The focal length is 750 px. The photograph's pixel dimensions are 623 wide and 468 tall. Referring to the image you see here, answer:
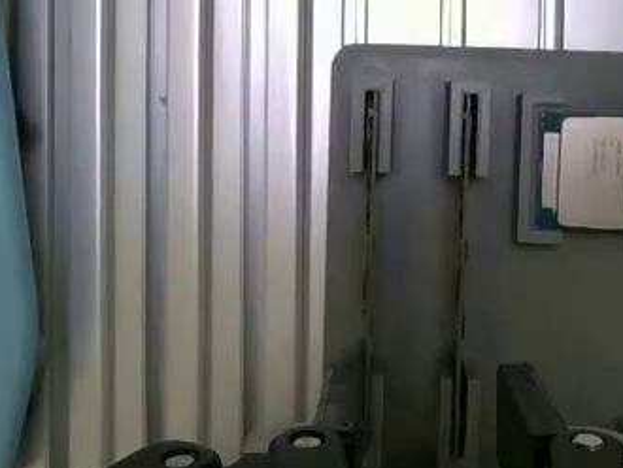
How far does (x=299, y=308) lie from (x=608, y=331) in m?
0.124

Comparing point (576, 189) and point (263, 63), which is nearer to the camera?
point (576, 189)

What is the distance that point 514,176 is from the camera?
0.285 m

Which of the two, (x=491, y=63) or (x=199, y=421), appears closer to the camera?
(x=491, y=63)

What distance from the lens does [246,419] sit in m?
0.318

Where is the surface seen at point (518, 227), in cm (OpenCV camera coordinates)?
(7.9, -0.2, 27.9)

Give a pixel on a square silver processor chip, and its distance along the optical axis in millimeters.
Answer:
(605, 172), 269 millimeters

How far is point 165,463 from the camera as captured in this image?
4.07 inches

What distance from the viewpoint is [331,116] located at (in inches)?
11.51

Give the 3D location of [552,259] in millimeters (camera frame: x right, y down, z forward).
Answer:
(95, 10, 288)

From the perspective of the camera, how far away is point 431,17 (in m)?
0.289

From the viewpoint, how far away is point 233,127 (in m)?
0.303

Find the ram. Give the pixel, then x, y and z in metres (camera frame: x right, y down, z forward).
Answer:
(459, 263), at (0.058, 0.011, 0.291)

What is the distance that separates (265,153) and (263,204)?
0.069 feet

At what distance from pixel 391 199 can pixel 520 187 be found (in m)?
0.050

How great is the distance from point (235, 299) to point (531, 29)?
0.532ft

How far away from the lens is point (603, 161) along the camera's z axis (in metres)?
0.269

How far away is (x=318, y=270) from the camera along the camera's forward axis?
30.6cm

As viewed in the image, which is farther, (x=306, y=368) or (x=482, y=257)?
(x=306, y=368)
